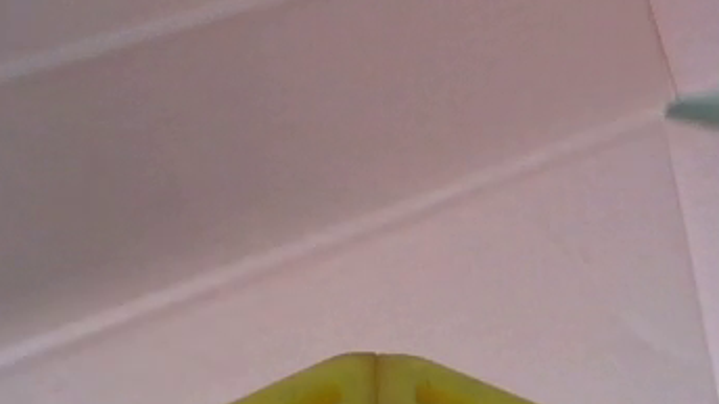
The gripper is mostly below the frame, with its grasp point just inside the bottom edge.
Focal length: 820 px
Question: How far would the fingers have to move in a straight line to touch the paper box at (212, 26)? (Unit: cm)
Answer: 6.6 centimetres

